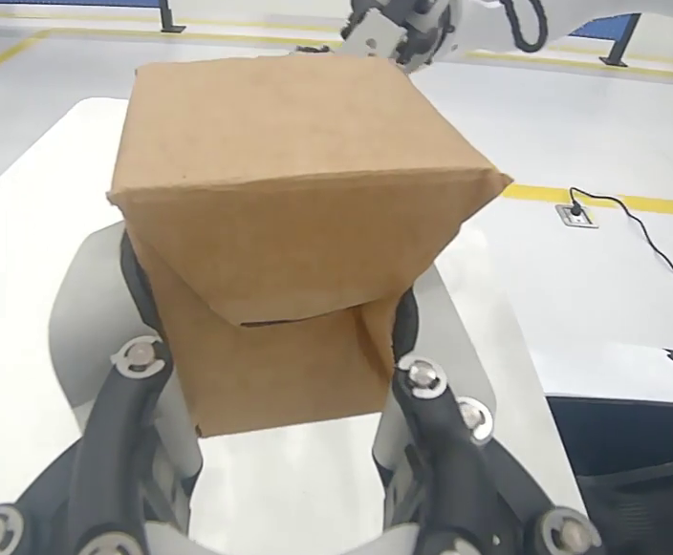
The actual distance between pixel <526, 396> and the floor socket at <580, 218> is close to 60.0 inches.
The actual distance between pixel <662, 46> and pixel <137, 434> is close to 158.2 inches.
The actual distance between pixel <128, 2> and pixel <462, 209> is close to 139.8 inches.
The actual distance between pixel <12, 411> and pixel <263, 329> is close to 12.1 inches.
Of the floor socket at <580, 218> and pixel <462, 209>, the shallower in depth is pixel <462, 209>.
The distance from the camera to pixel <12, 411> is 12.2 inches.
